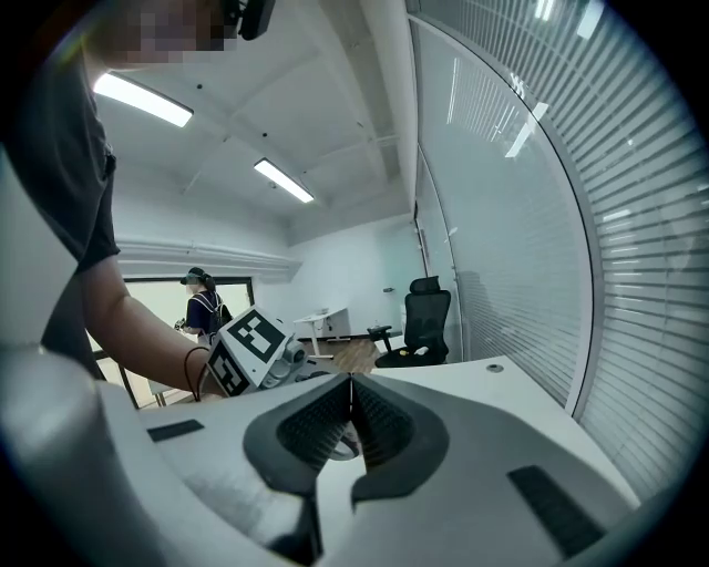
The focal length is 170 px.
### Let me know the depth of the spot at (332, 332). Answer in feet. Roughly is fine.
~12 feet.

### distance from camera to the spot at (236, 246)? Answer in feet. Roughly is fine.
~9 feet.

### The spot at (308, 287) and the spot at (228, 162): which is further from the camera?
The spot at (308, 287).

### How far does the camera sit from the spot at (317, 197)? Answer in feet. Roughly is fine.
~11 feet.

